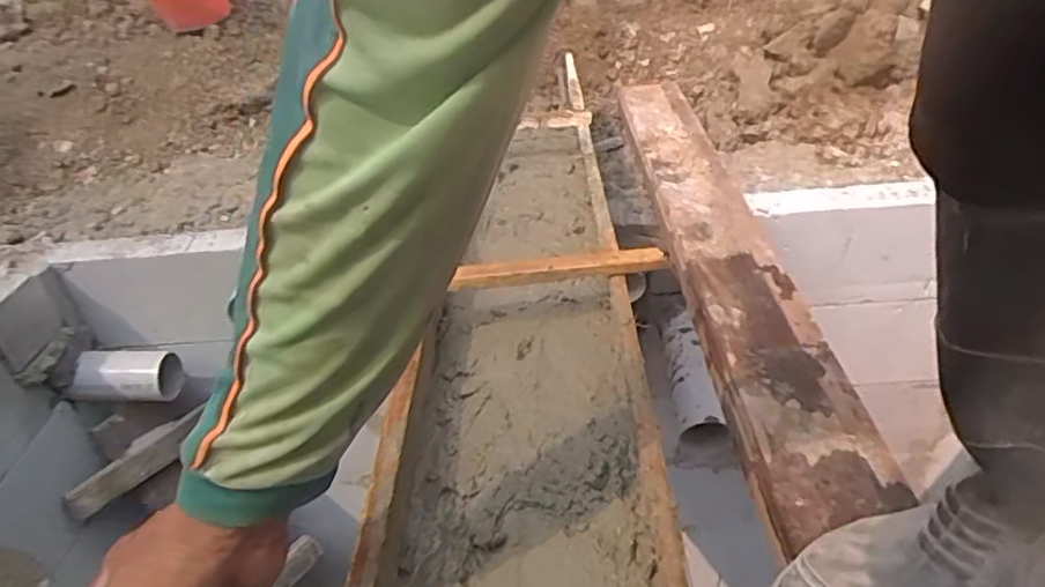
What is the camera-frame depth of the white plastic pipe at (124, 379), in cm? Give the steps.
Edge pixels: (74, 374), (186, 376)
True size across the line of sight ≈ 20.2 cm
Size in pixels = sqrt((186 - 74)^2 + (376 - 374)^2) = 112 px
Focal length ≈ 680 px
Depth = focal length * true size / size in pixels = 680 * 20.2 / 112 = 122.6 cm
